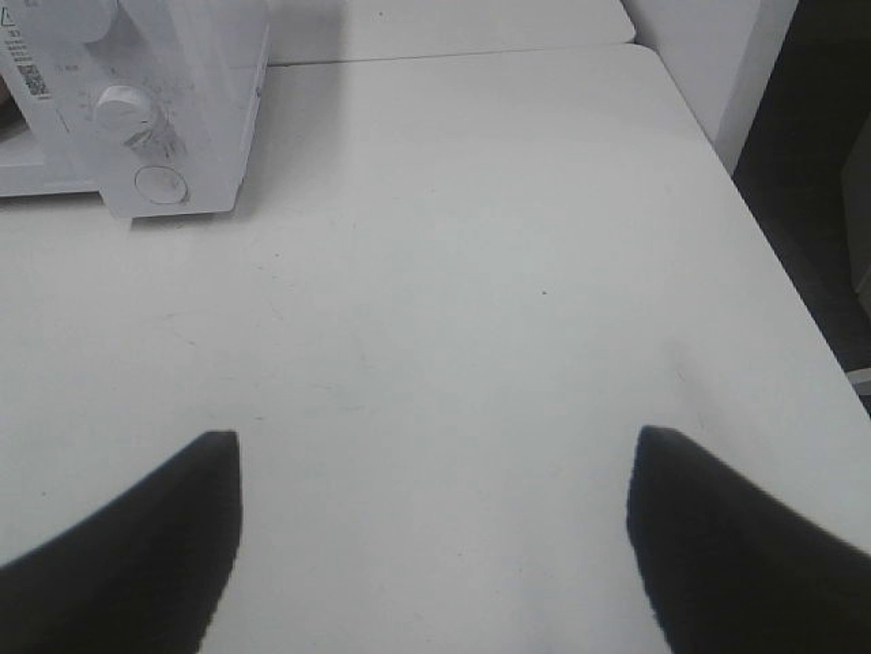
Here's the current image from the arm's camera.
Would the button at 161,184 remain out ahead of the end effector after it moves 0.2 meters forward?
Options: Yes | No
Yes
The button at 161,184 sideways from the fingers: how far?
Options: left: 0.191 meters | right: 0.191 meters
left: 0.191 meters
